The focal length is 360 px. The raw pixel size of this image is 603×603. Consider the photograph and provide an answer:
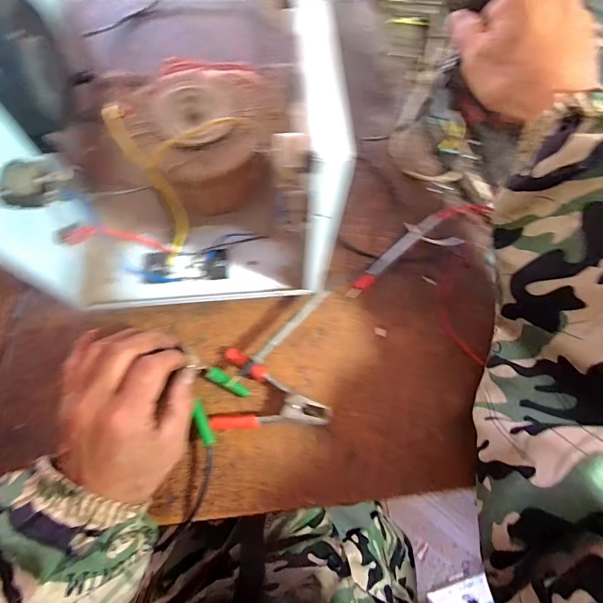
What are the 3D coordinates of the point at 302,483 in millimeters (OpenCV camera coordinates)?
(1, 159, 318)

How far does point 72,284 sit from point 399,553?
66.2 centimetres

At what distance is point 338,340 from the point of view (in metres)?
0.362

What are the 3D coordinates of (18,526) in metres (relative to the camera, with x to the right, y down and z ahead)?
(-0.185, 0.147, 0.237)

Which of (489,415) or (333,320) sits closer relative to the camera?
(489,415)

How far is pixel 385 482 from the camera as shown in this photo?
31.7 centimetres

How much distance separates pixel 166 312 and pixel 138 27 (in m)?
0.373

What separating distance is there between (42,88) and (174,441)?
265 millimetres

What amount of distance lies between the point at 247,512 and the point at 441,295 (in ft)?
0.907

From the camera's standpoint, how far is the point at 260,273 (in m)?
0.363

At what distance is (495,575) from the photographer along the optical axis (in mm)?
299

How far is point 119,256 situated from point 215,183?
0.420 ft

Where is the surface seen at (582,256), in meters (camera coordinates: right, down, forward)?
(0.184, -0.030, 0.239)

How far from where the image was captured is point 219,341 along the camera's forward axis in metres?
0.354

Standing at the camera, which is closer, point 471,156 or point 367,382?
point 367,382

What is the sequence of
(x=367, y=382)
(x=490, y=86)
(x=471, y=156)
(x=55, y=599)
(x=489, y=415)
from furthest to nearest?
(x=471, y=156) → (x=367, y=382) → (x=489, y=415) → (x=490, y=86) → (x=55, y=599)

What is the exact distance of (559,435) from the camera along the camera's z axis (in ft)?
0.782

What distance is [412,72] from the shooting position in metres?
0.454

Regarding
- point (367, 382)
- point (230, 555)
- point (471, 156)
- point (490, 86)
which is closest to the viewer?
point (490, 86)

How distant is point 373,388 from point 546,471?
146 mm

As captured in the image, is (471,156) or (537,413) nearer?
(537,413)

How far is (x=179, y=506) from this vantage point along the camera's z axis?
0.312 meters

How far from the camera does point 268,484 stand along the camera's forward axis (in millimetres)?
318
